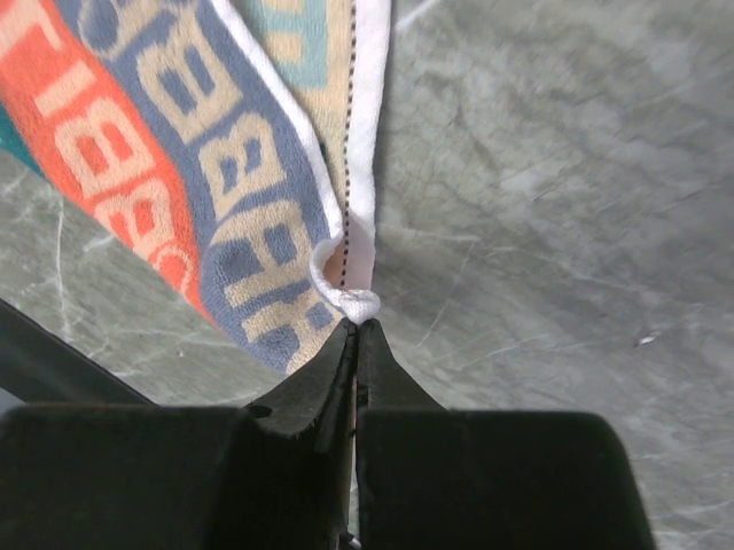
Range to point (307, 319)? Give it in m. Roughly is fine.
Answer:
approximately 0.20 m
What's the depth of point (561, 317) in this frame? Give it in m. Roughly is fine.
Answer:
approximately 0.19 m
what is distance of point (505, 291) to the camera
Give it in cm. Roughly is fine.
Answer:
approximately 19 cm
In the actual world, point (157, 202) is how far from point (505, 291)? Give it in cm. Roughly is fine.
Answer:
approximately 17 cm
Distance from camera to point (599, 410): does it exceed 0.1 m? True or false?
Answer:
true
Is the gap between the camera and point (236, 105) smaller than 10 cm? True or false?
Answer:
false
